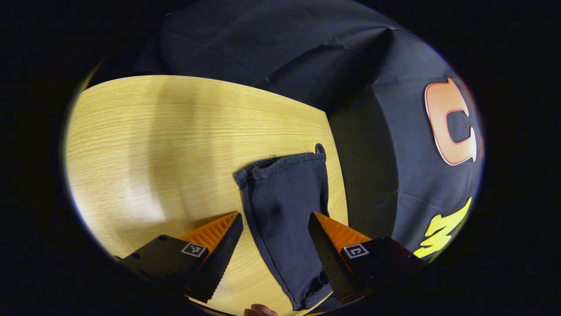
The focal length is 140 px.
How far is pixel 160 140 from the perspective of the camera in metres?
0.116

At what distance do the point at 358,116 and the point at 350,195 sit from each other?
11.06 inches

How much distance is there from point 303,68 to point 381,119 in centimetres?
31.4

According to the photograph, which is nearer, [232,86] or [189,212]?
[189,212]

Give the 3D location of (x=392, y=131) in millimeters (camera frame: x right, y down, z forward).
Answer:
(295, -88, 272)

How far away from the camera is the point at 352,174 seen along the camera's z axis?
393 millimetres

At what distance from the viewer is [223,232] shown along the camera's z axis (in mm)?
98

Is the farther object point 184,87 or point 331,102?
point 331,102

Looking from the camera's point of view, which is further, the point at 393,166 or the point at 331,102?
the point at 331,102

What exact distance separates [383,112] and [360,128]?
0.090 meters

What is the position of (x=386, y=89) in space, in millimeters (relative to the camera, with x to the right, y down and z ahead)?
(288, -219, 250)

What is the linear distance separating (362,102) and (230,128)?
0.354 metres

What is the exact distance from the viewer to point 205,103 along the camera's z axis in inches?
6.47

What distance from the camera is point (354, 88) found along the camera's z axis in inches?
12.58

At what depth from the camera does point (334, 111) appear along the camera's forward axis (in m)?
0.397

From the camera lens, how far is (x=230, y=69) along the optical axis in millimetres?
400

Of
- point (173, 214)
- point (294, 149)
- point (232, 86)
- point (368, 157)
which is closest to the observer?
point (173, 214)

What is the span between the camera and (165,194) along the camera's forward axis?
11.1cm

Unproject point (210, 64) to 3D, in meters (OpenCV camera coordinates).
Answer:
(-0.268, -0.419, 0.365)

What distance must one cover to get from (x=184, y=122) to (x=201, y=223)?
14.1 centimetres

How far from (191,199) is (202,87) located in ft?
0.596

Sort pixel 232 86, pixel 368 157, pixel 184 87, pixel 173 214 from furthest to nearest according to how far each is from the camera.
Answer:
pixel 368 157 > pixel 232 86 > pixel 184 87 > pixel 173 214

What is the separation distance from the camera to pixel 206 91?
168mm
